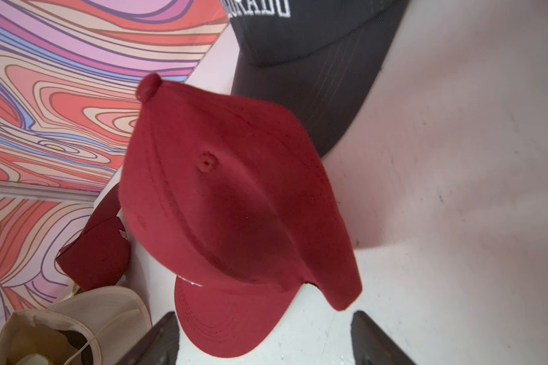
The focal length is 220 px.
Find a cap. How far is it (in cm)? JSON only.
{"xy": [228, 199], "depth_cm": 10.0}
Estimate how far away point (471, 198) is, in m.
0.113
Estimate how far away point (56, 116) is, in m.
0.463
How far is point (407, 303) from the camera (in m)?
0.127
